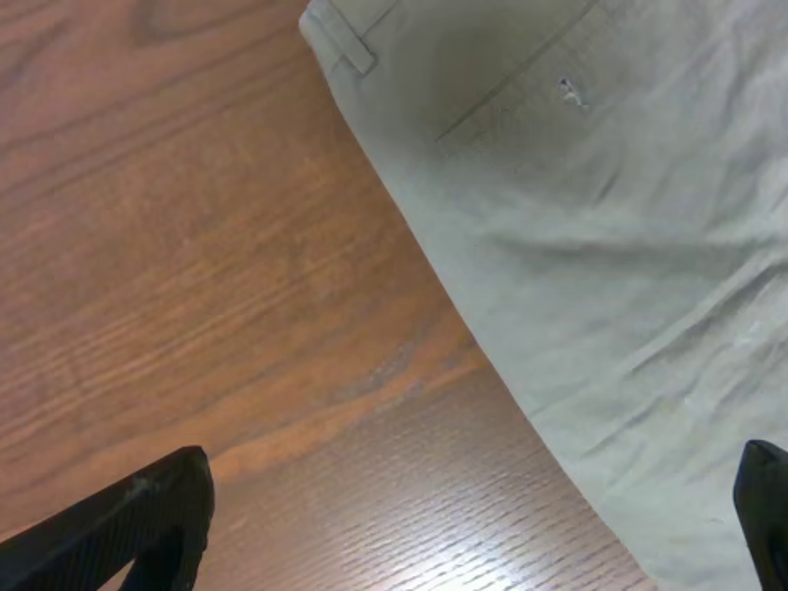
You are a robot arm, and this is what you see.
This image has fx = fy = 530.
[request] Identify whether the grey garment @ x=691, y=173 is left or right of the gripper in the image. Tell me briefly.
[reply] My answer: right.
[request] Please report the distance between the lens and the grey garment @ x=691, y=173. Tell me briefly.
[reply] 9.9 inches, roughly.
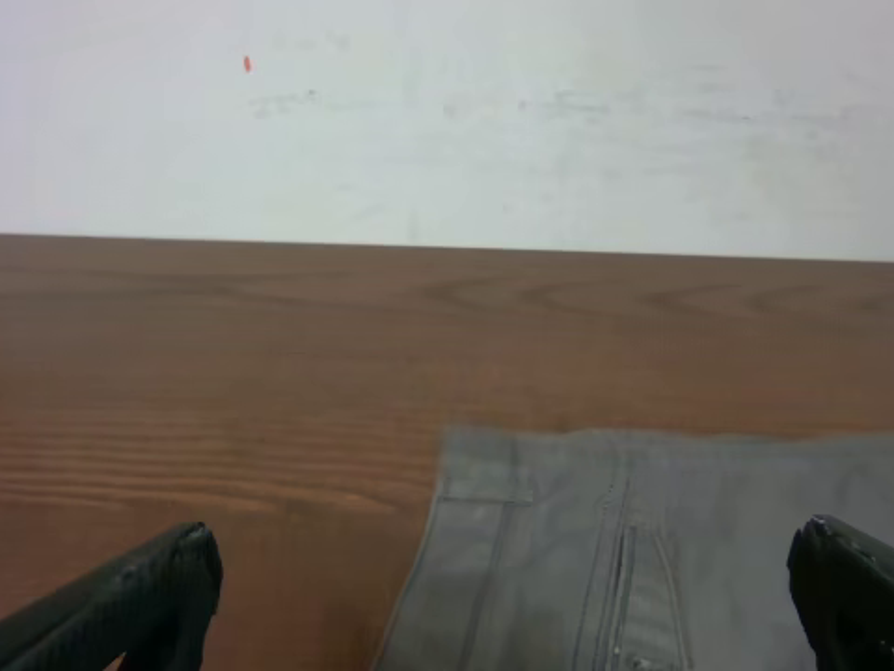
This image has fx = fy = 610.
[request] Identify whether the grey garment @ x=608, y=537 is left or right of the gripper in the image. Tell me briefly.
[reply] My answer: right.
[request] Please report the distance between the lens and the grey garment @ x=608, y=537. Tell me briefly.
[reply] 12.0 inches, roughly.
